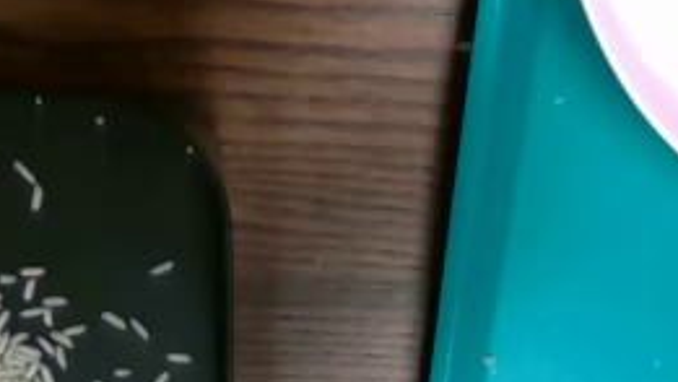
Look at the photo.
* **3D distance between point (235, 128) and point (29, 55):** 49 mm
* **point (29, 55) depth (from camera):** 202 mm
* **point (320, 131) to point (255, 354) straight line:** 64 mm
* **point (661, 201) range from camera:** 206 mm
* **viewer distance to point (320, 131):** 206 mm
* **point (661, 201) ↔ point (401, 188) distance:** 65 mm
* **point (255, 354) distance from lens:** 226 mm
